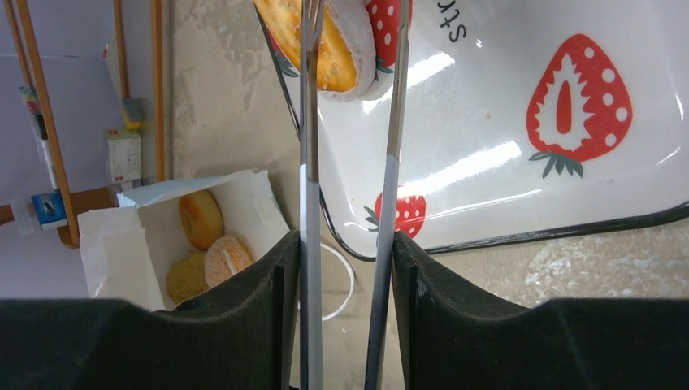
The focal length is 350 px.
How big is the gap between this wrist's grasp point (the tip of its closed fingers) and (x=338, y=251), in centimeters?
19.6

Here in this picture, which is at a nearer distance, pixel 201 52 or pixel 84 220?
pixel 84 220

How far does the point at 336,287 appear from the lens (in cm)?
36.0

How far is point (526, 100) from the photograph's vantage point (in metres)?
0.188

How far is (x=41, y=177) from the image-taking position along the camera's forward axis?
704mm

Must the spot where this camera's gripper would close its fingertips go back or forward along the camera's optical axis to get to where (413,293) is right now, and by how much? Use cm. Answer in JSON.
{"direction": "back", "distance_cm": 5.7}

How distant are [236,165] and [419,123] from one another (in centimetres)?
28.6

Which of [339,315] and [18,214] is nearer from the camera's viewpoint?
[339,315]

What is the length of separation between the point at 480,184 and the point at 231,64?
0.321 meters

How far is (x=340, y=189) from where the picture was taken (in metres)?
0.312

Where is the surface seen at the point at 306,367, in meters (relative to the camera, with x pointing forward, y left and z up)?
(0.121, 0.015, -0.058)

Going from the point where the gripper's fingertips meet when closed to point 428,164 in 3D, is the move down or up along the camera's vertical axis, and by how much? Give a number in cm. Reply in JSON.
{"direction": "up", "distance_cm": 4.0}

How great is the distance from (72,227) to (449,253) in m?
0.678

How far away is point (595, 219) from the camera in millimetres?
176

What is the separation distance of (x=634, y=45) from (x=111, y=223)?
37.5 cm

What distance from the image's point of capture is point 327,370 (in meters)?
0.414

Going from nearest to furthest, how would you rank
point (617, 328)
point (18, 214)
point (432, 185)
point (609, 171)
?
point (617, 328) → point (609, 171) → point (432, 185) → point (18, 214)

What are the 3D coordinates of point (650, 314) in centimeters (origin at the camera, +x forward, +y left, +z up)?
(3.4, -2.9, -1.1)

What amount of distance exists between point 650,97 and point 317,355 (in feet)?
0.580

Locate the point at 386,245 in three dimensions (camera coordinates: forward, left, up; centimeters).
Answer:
(13.5, -1.4, -1.8)

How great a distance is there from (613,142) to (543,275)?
8.4cm

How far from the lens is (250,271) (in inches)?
3.86

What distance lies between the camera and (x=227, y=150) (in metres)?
0.461

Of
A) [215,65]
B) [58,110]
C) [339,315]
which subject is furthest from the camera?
[58,110]

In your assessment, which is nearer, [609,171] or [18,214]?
[609,171]

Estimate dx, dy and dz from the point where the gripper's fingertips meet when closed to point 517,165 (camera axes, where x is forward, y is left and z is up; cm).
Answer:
(4.9, -9.6, 3.5)

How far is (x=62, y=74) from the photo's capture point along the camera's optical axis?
29.34 inches
